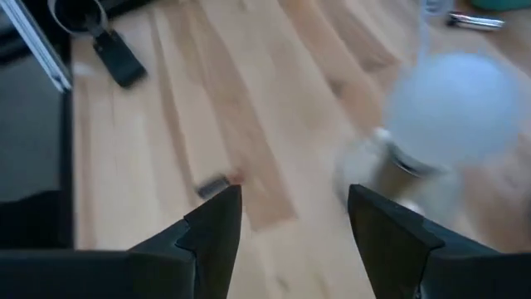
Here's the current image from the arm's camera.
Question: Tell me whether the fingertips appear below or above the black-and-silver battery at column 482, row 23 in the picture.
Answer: Below

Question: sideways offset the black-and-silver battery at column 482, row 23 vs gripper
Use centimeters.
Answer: Right 22.0 cm

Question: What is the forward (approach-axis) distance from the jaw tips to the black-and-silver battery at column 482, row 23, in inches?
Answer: 8.8 in

